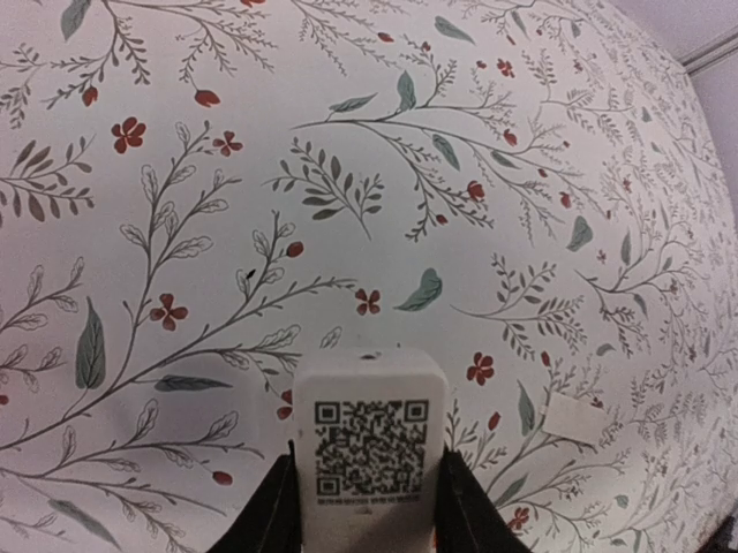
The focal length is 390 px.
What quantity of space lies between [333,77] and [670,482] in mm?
418

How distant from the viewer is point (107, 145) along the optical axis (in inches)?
5.41

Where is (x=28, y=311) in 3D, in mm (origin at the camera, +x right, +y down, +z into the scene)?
(-133, 16, 115)

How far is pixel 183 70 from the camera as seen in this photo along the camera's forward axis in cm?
15.5

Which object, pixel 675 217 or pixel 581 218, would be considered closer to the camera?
pixel 581 218

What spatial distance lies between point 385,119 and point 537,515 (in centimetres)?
23.9

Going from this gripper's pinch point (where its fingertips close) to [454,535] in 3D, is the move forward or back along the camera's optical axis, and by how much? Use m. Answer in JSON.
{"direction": "back", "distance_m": 0.027}

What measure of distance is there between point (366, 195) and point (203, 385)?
0.355ft

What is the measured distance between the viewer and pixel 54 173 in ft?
0.42

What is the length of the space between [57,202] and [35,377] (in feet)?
0.23

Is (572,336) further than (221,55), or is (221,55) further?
(572,336)

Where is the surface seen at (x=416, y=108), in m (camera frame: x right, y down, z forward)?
(0.027, -0.088, 0.199)

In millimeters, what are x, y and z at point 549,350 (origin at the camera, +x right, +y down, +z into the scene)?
(105, 45, 206)

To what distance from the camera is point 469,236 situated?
196 millimetres

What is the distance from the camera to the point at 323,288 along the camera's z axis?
0.536 ft

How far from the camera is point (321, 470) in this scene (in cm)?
7.9

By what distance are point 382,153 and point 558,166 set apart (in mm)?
133

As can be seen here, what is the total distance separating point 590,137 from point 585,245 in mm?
97

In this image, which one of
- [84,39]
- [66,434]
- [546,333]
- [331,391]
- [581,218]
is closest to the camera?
[331,391]

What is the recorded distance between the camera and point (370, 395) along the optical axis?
81 mm

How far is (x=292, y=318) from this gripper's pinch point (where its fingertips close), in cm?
7.7

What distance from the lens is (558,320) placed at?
212mm

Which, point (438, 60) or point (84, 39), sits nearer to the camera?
point (84, 39)

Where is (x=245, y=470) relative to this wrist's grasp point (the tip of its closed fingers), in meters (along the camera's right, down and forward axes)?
(-0.048, 0.027, 0.044)

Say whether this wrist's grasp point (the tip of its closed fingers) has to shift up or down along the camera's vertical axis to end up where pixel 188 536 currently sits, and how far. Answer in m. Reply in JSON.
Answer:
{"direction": "down", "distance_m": 0.055}

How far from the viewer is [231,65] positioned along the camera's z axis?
16.4 centimetres

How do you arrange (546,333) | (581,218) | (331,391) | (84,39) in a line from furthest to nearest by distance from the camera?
(581,218) → (546,333) → (84,39) → (331,391)
